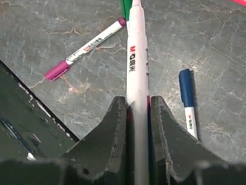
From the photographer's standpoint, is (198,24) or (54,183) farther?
(198,24)

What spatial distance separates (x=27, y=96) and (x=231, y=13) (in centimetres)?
30.7

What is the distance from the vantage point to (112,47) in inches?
16.08

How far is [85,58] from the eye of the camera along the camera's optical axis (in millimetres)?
429

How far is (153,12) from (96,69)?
0.10 m

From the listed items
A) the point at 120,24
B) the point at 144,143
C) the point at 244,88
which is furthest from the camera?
the point at 120,24

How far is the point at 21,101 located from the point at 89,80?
0.12m

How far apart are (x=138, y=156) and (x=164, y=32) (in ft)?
0.99

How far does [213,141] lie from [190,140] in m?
0.26

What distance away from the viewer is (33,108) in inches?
18.51

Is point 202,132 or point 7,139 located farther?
point 7,139

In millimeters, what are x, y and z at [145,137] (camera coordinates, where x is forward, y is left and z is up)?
(96, -7, -13)

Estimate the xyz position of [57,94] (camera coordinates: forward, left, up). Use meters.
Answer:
(0.449, 0.089, -0.003)

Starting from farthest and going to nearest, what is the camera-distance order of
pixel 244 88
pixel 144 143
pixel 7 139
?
pixel 7 139
pixel 244 88
pixel 144 143

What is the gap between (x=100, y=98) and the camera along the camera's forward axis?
41.4 centimetres

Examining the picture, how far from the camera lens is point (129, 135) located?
98 millimetres

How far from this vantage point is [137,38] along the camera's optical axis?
0.16 metres

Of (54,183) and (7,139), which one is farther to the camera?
(7,139)

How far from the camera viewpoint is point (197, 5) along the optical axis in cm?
35.3

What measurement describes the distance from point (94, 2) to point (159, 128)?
0.35 metres

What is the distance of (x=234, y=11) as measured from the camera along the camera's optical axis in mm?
333

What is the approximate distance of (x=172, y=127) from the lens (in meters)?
0.10

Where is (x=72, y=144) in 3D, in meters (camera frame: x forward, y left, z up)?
(0.433, 0.065, -0.068)
